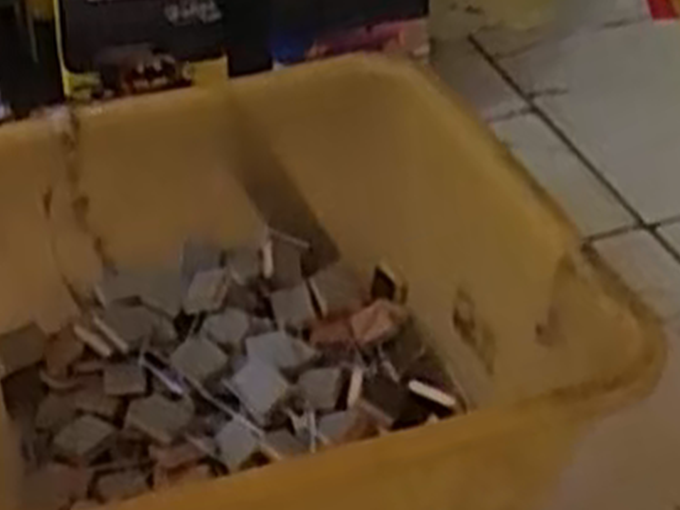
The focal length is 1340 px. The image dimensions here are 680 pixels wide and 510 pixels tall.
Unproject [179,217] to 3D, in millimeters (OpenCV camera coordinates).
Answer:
(-78, -18, 644)

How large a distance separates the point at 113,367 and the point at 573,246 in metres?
0.219

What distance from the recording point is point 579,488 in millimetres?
571

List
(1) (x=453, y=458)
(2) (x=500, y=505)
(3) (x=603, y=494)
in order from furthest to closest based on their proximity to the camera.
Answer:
(3) (x=603, y=494), (2) (x=500, y=505), (1) (x=453, y=458)

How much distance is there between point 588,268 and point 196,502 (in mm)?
180

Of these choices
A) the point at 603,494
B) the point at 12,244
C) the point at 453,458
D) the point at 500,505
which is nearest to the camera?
the point at 453,458

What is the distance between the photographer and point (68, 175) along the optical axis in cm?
62.3

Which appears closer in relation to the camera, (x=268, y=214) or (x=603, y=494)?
(x=603, y=494)

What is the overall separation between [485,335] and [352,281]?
0.339ft

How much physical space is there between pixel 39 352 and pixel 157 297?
0.204 feet

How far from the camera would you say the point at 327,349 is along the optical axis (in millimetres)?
626

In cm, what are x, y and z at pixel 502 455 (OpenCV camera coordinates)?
(5.7, 7.0, 47.7)

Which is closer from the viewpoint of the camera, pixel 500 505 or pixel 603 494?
pixel 500 505

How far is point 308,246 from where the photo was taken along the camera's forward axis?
66.8 centimetres

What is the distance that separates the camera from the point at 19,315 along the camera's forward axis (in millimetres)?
633

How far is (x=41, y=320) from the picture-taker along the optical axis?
2.090ft

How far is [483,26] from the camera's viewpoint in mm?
934

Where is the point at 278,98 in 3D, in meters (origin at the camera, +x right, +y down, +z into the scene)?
(-0.029, -0.074, 0.628)

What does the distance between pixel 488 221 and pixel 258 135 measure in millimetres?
123

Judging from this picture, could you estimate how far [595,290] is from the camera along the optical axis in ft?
1.670

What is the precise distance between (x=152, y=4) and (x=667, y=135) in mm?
318

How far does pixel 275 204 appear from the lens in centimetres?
65.2
